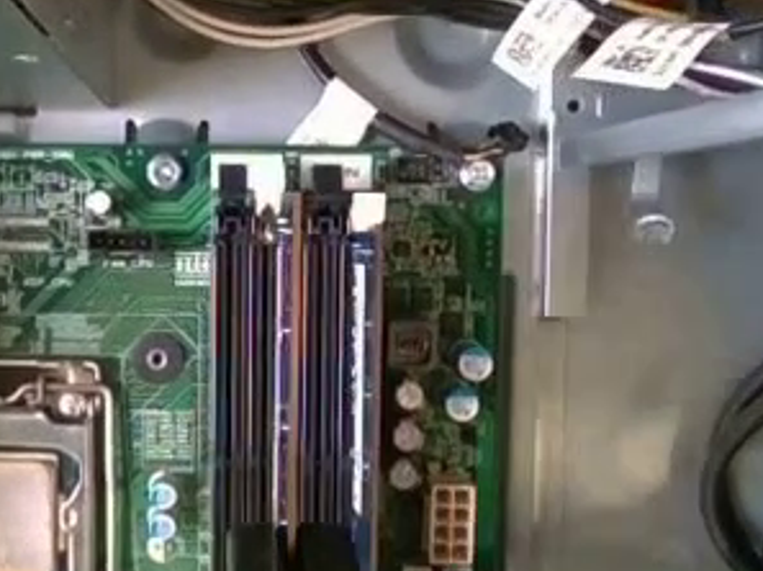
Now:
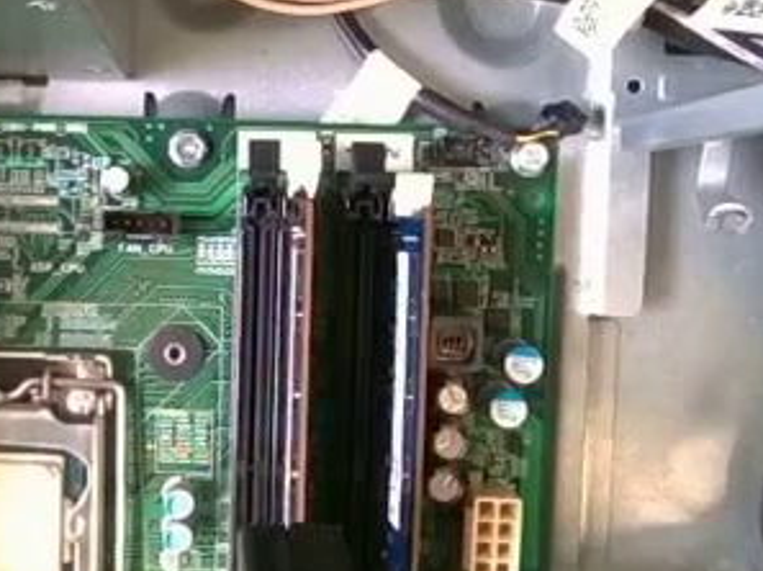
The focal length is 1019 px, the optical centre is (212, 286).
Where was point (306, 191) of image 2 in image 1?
[273, 209]
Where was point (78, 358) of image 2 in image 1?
[68, 365]
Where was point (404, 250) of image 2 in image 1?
[361, 262]
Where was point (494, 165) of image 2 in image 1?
[445, 181]
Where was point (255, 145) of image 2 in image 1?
[225, 168]
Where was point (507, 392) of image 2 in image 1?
[461, 388]
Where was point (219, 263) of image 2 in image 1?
[196, 275]
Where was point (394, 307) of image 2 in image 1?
[353, 313]
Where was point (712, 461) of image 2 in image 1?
[654, 447]
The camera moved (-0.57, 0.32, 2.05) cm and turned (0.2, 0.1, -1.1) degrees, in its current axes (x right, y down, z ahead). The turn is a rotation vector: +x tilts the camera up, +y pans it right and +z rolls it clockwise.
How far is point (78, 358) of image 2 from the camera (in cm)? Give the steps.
Same point in image 1: (68, 365)
Lens distortion: small
With the camera's turn undone = (68, 365) rotated by (-0.2, -0.1, 1.1) degrees = (65, 366)
Shift in x = 65 - 78 = -13 px
Pixels from centre = 65 - 212 = -147 px
Depth = (focal length · move right - pixels from centre · move ahead) / shift = (1019 · (-0.57) - (-147) · 2.05) / (-13) = (-580.83 - (-301.35)) / (-13) = -279.48 / (-13) = 21.5 cm
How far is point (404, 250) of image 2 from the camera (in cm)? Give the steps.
Same point in image 1: (361, 262)
Lens distortion: small
With the camera's turn undone = (361, 262) rotated by (-0.2, -0.1, 1.1) degrees = (360, 268)
Shift in x = 360 - 404 = -44 px
Pixels from centre = 360 - 212 = 148 px
Depth = (focal length · move right - pixels from centre · move ahead) / shift = (1019 · (-0.57) - 148 · 2.05) / (-44) = (-580.83 - 303.4) / (-44) = -884.23 / (-44) = 20.1 cm
